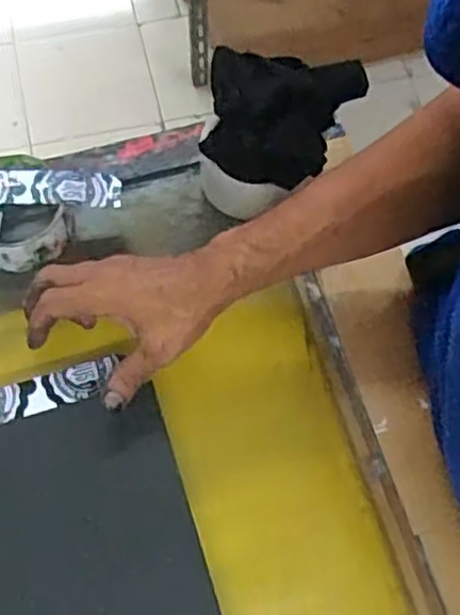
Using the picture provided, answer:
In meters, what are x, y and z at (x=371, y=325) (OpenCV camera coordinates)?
(0.110, 0.014, 0.561)

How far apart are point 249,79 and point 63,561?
37.6 cm

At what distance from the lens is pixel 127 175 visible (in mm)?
604

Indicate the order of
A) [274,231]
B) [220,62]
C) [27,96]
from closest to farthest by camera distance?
1. [274,231]
2. [220,62]
3. [27,96]

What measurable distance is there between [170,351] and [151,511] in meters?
0.12

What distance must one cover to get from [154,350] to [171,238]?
0.14 m

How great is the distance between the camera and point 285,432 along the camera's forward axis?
577 mm

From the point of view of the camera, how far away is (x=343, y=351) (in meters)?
0.56

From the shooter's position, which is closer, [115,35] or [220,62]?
[220,62]

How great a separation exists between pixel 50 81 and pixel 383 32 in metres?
0.80

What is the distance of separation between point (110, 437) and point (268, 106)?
27.0cm

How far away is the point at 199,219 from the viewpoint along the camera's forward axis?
600 mm

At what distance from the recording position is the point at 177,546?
0.51 meters

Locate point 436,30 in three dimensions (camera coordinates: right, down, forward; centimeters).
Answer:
(10.9, -14.6, 37.6)

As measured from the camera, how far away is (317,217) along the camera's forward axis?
48.4 centimetres

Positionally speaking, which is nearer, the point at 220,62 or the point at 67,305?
the point at 67,305

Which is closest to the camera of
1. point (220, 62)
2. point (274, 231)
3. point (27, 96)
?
point (274, 231)

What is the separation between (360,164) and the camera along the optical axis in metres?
0.49

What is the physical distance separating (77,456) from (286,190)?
0.840 ft

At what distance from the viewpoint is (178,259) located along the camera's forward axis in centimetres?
51.3

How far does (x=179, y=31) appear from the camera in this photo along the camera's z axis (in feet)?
5.46

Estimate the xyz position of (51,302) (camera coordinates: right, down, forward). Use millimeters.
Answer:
(-126, -4, 500)

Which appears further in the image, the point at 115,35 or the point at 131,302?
the point at 115,35
